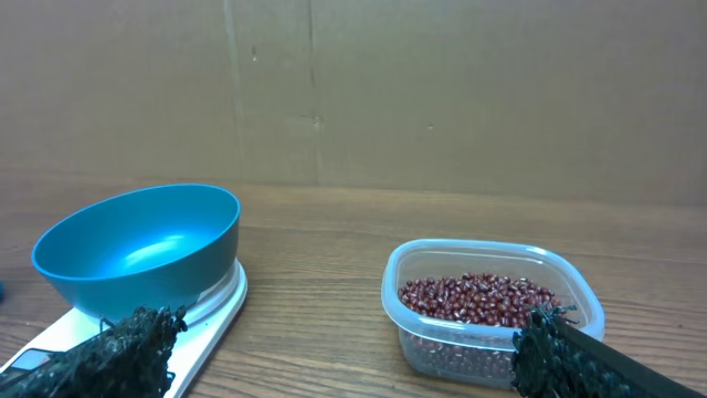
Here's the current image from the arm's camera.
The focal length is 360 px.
For the gripper to line itself up with the white scale @ [210, 315], does it need to move left or right?
left

Moving the gripper left: does that take it away from the blue bowl @ [138, 252]? Write 1 for yes and 0 for no.
0

Looking at this image, if the gripper moves 4.5 in forward, will the fingertips stop short of the white scale @ [210, 315]? Write 1 for yes and 0 for no.
1

In the image, should the blue bowl @ [138, 252] move up or down to reach the white scale @ [210, 315]?
down

